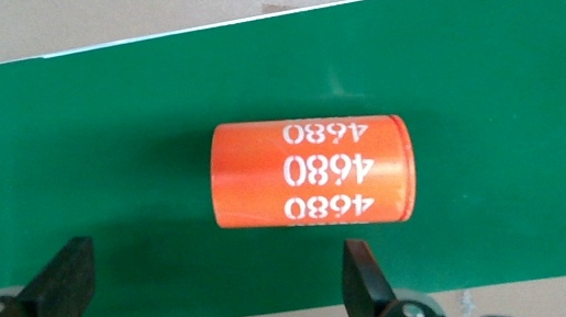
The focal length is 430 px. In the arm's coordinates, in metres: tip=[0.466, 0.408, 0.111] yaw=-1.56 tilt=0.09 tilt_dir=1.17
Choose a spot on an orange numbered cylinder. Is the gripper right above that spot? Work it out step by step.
Orange numbered cylinder: pixel (310, 171)
Going straight down, the gripper lands at: (234, 210)
Gap right in the image ≈ 0.034 m
Gap up in the image ≈ 0.032 m
Image right, in the arm's axes = (cos(yaw), sin(yaw)) = (cos(-1.56), sin(-1.56)) = (0.011, -1.000)
Image up, in the arm's axes = (-sin(yaw), cos(yaw)) = (1.000, 0.011)
Move = gap right * image right + gap up * image up = 0.034 * (0.011, -1.000) + 0.032 * (1.000, 0.011) = (0.032, -0.034) m
Goal = tip + move = (0.466, 0.408) + (0.032, -0.034) = (0.498, 0.374) m
Distance to move = sqrt(0.032^2 + (-0.034)^2) = 0.047 m
Lined up (within 0.02 m)? 0.047 >= 0.02, so no
